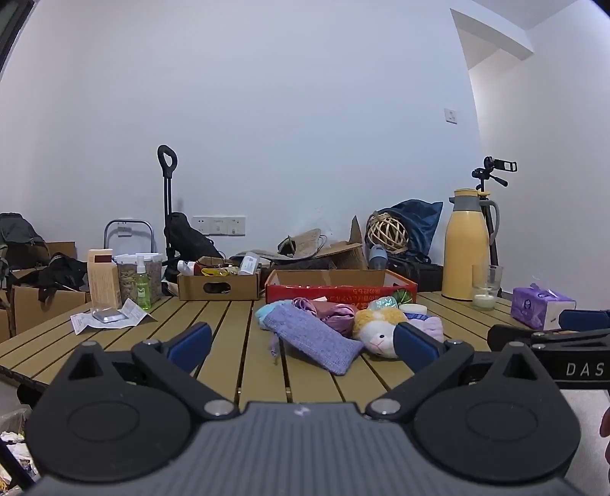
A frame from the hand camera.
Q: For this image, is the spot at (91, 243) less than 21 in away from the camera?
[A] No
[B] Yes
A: [A]
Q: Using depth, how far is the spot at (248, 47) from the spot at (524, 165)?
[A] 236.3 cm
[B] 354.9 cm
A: [A]
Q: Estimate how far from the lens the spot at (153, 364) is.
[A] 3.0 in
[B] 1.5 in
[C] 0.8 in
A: [A]
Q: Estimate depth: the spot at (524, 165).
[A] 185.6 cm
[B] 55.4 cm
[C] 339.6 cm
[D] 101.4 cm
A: [A]
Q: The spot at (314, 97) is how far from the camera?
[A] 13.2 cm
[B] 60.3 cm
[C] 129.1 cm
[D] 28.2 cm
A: [C]
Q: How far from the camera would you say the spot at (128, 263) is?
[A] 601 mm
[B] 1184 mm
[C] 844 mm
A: [A]
